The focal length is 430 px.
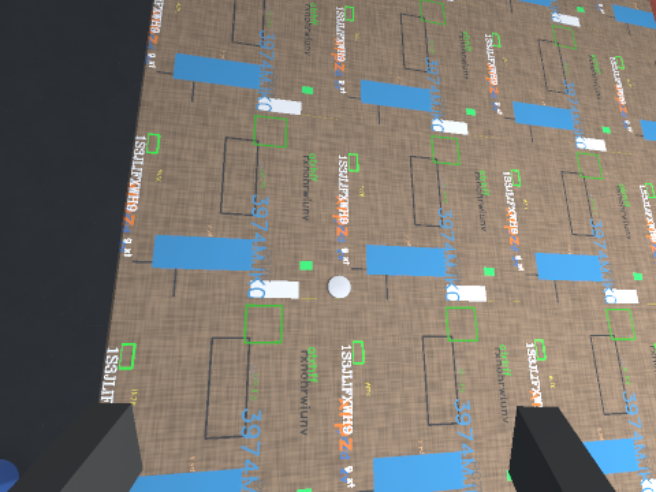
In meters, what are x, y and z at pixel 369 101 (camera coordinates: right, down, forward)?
(0.038, -0.132, 0.390)

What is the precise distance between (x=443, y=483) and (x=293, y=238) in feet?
0.703

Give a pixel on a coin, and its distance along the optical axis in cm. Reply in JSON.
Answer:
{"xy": [339, 287], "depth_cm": 33.4}

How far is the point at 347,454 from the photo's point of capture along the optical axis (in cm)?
30.3

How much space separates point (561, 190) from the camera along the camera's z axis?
0.404m

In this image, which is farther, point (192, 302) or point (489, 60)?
point (489, 60)

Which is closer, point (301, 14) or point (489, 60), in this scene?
point (301, 14)

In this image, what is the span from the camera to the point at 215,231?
0.331 meters

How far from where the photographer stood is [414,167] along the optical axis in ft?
1.246

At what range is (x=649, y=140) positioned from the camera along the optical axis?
1.463 ft

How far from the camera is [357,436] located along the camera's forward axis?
12.11 inches

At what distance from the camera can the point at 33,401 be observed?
0.922 m

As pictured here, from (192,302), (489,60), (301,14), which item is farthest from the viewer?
(489,60)

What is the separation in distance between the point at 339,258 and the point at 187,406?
0.150 metres

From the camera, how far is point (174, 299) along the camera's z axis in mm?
312

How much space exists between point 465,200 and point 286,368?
21.3 centimetres

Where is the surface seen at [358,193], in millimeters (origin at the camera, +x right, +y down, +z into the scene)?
(26, -45, 362)

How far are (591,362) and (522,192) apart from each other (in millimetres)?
163
